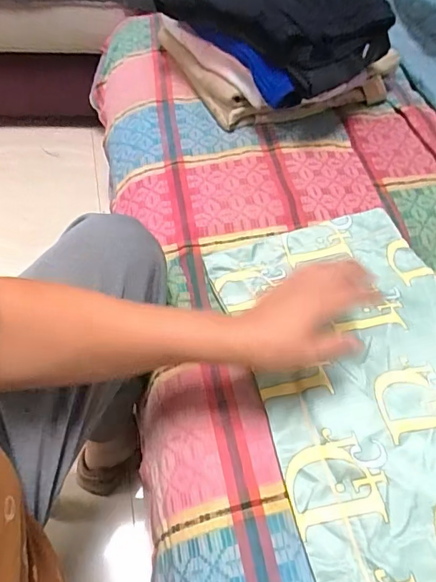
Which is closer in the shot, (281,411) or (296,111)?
(281,411)

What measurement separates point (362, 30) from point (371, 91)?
15.1 cm

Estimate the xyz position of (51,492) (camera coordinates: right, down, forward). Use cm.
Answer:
(-17.6, 21.3, 47.4)

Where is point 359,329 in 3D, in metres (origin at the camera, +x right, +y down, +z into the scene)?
(0.163, 0.045, 0.526)

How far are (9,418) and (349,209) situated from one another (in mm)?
515

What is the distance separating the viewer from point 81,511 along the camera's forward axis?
2.567ft

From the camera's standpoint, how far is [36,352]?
1.214 feet

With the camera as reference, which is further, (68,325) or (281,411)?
(281,411)

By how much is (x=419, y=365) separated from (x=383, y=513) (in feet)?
0.55

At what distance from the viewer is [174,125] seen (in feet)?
2.48

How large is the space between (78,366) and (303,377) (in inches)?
9.34

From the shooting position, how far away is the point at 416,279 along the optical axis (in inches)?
23.02

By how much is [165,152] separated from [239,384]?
429mm

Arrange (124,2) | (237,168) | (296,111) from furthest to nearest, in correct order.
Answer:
(124,2)
(296,111)
(237,168)

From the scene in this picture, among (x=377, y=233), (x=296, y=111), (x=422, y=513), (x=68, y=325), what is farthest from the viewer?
(x=296, y=111)

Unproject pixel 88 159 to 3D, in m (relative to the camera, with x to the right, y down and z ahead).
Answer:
(-0.368, -0.371, 1.254)

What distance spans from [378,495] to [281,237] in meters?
0.34

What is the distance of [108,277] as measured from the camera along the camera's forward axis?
1.542 feet

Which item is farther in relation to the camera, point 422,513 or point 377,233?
point 377,233

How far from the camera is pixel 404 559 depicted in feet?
1.33

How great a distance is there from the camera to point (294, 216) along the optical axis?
2.113ft

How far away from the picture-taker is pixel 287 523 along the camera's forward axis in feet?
1.42

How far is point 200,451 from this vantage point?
475 mm
